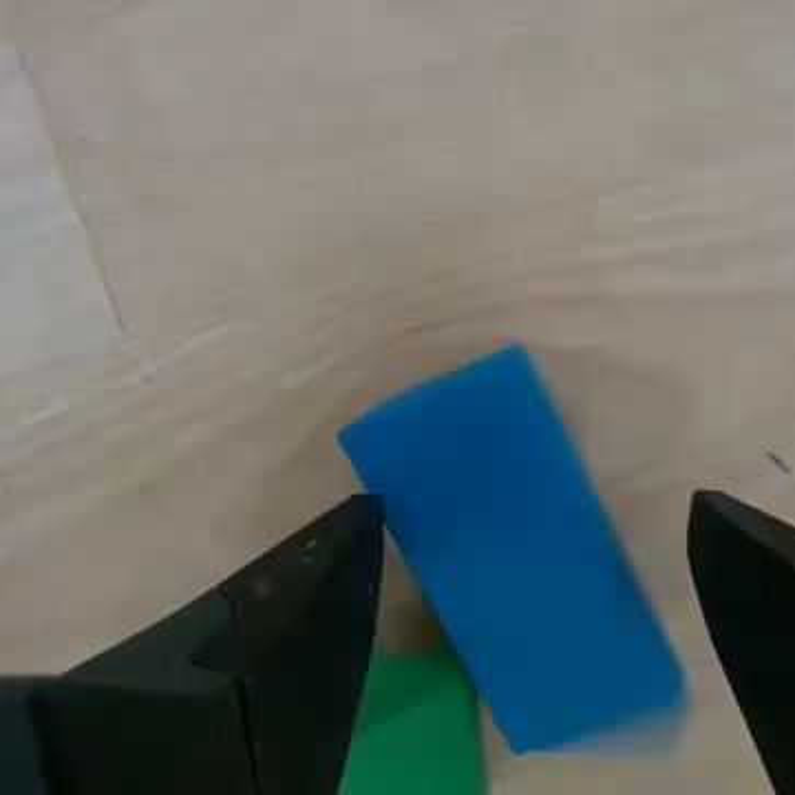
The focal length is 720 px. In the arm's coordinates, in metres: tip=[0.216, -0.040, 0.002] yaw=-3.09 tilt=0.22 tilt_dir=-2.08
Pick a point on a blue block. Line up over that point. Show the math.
Blue block: pixel (513, 548)
Spot straight below the gripper: (529, 529)
Offset right in the picture: about -0.003 m
Offset up in the picture: about -0.002 m
Picture right, in the arm's axes = (cos(yaw), sin(yaw)) = (cos(-3.09), sin(-3.09)) = (-0.999, -0.052)
Picture up, in the arm's axes = (-sin(yaw), cos(yaw)) = (0.052, -0.999)
Move = offset right * picture right + offset up * picture up = -0.003 * (-0.999, -0.052) + (-0.002) * (0.052, -0.999) = (0.003, 0.002) m
Goal = tip + move = (0.216, -0.040) + (0.003, 0.002) = (0.219, -0.038) m
Length of the move = sqrt(0.003^2 + 0.002^2) = 0.004 m
Lined up before moving (within 0.02 m)? 0.004 < 0.02, so yes
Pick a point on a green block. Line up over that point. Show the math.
Green block: pixel (407, 718)
Spot straight below the gripper: (529, 529)
Offset right in the picture: about -0.019 m
Offset up in the picture: about -0.026 m
Picture right, in the arm's axes = (cos(yaw), sin(yaw)) = (cos(-3.09), sin(-3.09)) = (-0.999, -0.052)
Picture up, in the arm's axes = (-sin(yaw), cos(yaw)) = (0.052, -0.999)
Move = offset right * picture right + offset up * picture up = -0.019 * (-0.999, -0.052) + (-0.026) * (0.052, -0.999) = (0.018, 0.027) m
Goal = tip + move = (0.216, -0.040) + (0.018, 0.027) = (0.234, -0.013) m
Length of the move = sqrt(0.018^2 + 0.027^2) = 0.032 m
Lined up before moving (within 0.02 m)? 0.032 >= 0.02, so no
